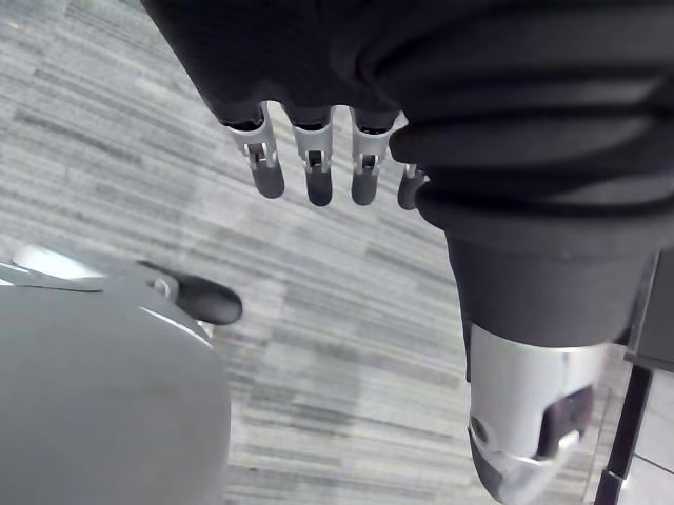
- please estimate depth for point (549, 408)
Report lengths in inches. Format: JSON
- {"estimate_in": 2.7}
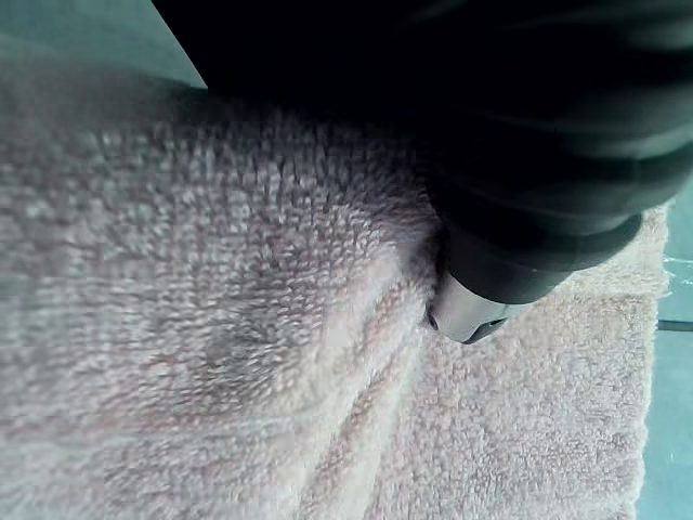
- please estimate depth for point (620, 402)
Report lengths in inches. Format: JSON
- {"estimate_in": 4.6}
